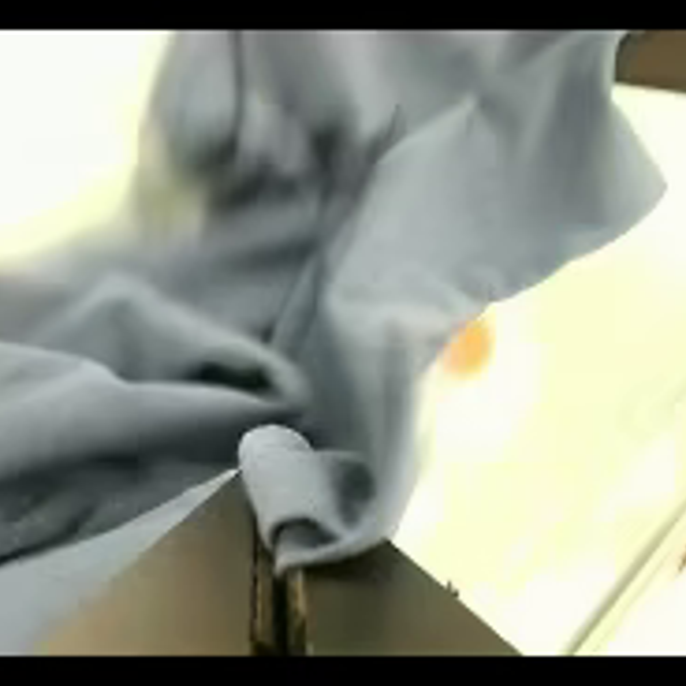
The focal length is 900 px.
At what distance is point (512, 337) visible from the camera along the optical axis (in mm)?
486

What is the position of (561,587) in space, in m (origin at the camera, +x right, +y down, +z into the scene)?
(0.120, 0.135, 0.499)

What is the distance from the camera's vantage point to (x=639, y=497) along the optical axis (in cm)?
54.9

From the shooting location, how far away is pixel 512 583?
47.5 cm

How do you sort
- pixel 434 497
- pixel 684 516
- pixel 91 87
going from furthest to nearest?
pixel 684 516 → pixel 434 497 → pixel 91 87

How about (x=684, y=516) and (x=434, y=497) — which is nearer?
(x=434, y=497)

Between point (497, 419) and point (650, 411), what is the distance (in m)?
0.14

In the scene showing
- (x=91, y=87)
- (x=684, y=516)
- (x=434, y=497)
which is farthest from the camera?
(x=684, y=516)

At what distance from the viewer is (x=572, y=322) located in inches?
20.39

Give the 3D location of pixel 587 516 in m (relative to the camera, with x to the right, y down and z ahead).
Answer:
(0.139, 0.099, 0.517)

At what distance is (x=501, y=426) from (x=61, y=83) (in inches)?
11.01

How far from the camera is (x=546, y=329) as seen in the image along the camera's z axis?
19.82 inches

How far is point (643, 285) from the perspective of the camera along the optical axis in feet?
1.85

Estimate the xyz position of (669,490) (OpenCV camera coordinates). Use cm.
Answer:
(20.2, 9.2, 56.7)

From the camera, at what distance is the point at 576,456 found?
20.25 inches

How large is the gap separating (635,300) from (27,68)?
38.7 centimetres

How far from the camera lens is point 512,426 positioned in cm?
48.2

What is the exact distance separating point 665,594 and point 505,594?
0.460 ft

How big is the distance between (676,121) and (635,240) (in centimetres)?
9.3

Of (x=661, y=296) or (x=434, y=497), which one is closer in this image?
(x=434, y=497)

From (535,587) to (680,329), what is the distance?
0.673 ft

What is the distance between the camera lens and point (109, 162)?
33.7 cm
